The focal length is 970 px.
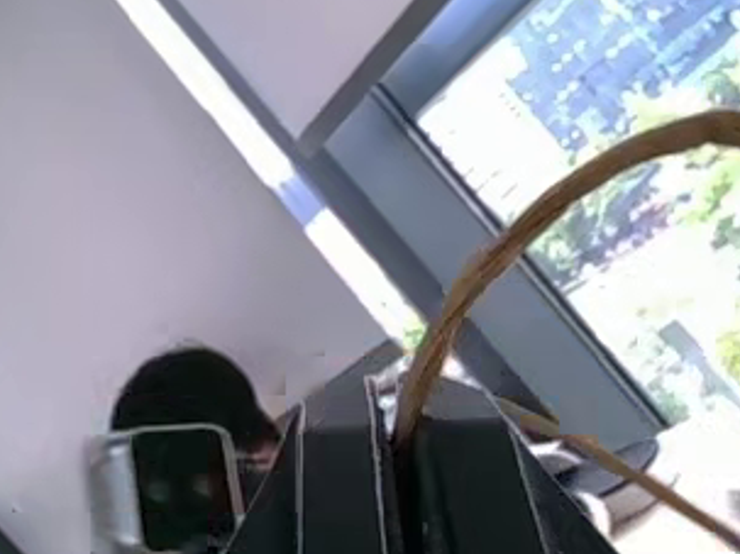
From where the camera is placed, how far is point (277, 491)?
3.09 inches

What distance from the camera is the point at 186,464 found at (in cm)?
31.2

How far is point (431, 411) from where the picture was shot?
85 millimetres

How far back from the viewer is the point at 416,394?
88mm

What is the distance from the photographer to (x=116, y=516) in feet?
0.978

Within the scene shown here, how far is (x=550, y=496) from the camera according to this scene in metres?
0.076

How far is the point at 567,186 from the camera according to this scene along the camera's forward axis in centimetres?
10.9

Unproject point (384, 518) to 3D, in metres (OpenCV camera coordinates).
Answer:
(0.001, 0.019, 0.073)

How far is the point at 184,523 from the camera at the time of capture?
306 millimetres

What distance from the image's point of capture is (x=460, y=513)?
73 mm
